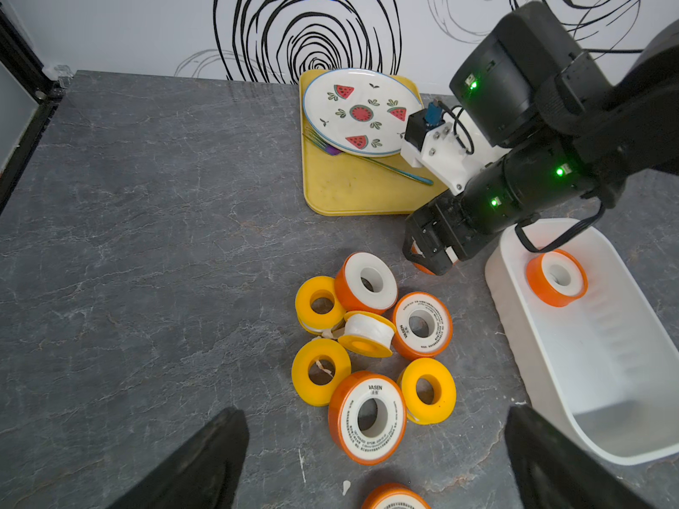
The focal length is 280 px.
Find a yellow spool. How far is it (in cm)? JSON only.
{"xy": [427, 368], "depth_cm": 30.0}
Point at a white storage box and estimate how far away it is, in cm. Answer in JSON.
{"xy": [611, 384], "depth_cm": 34.5}
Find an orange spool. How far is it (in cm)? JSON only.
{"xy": [557, 290], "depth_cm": 36.3}
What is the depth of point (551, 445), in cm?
7.3
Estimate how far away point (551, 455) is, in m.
0.071
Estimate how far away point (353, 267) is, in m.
0.315
